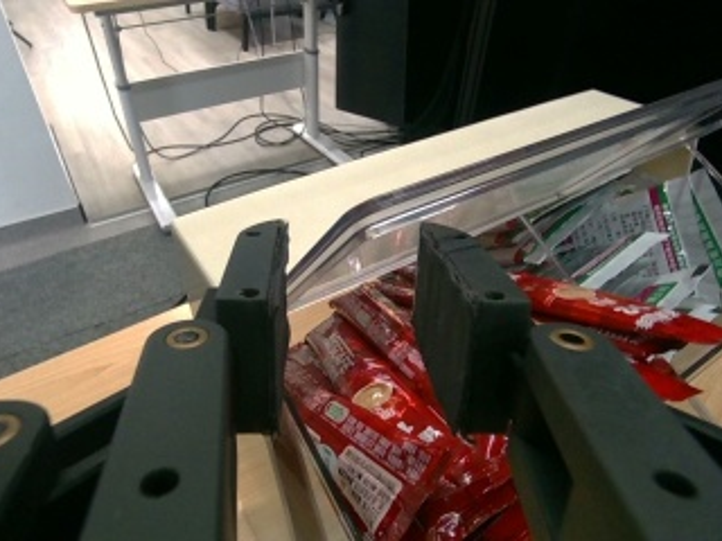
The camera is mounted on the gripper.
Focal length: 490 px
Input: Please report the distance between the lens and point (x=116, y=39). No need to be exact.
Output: Roughly 5 ft from the viewpoint.
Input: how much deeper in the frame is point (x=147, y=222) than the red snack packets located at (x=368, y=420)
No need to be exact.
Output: By about 5 ft.
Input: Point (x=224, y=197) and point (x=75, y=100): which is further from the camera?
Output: Point (x=75, y=100) is farther.
